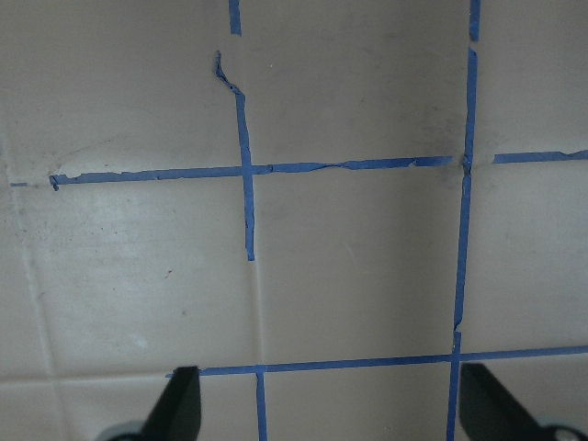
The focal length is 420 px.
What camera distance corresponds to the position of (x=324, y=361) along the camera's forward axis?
0.508 metres

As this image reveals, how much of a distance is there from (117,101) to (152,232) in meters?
0.140

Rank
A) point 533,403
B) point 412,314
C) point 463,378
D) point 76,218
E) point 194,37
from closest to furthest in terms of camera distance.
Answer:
point 463,378, point 194,37, point 76,218, point 412,314, point 533,403

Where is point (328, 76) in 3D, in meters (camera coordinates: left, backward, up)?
(-0.029, -0.429, 0.143)

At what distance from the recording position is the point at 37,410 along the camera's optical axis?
511mm

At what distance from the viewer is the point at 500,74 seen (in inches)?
17.11

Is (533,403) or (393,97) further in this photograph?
(533,403)

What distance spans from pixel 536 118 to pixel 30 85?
1.704 ft

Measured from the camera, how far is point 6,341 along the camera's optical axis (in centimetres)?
48.8

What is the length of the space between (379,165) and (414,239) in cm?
9.3

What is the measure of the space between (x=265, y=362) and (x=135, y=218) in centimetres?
22.4

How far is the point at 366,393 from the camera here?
0.521 meters

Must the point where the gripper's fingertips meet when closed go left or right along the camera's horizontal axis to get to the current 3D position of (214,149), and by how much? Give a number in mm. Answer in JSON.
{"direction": "left", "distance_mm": 100}

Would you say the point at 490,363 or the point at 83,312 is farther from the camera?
the point at 490,363

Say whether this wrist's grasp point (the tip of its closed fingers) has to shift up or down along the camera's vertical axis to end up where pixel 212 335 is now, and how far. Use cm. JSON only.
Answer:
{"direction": "down", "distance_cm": 7.8}

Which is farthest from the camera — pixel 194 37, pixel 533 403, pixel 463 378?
pixel 533 403

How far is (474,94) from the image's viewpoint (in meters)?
0.438

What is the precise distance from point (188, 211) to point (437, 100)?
0.287 metres

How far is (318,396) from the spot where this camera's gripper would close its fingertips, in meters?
0.393

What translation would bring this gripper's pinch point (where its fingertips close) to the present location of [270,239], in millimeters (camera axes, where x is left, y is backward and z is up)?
(43, -309, 36)

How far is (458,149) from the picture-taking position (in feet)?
1.482

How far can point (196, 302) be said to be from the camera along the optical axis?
19.05 inches

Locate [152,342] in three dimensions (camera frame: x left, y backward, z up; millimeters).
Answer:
(171, -494, -145)

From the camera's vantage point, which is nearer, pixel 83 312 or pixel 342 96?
pixel 342 96

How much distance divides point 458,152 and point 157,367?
421 millimetres

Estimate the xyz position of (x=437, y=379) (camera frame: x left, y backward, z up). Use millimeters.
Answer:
(-169, -519, -199)

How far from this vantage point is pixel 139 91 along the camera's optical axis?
42.7 centimetres
